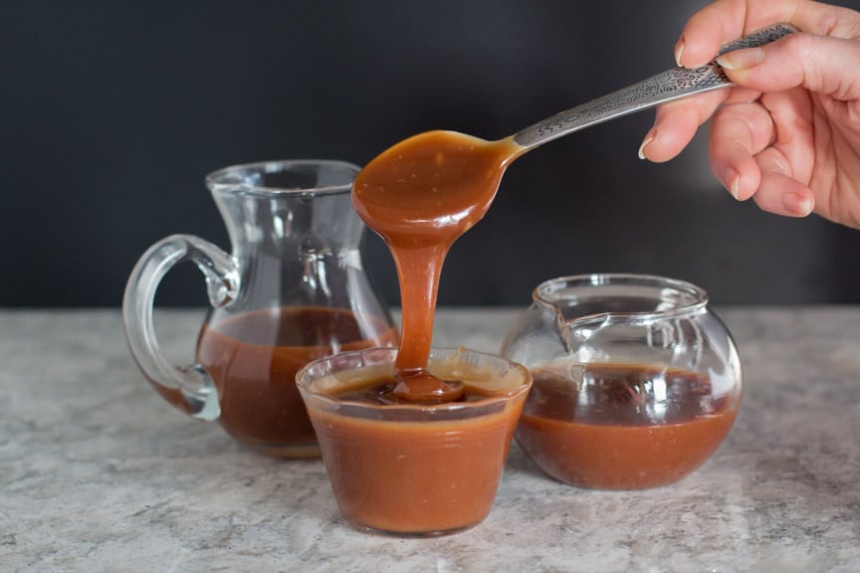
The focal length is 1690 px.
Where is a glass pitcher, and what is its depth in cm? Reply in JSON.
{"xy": [264, 301], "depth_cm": 59.7}
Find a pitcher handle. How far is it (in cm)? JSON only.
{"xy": [142, 326], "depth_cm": 59.5}
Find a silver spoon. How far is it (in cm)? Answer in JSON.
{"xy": [644, 94], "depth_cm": 57.5}
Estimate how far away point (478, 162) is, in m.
0.57
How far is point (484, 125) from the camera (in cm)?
81.7
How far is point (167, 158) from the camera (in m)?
0.83
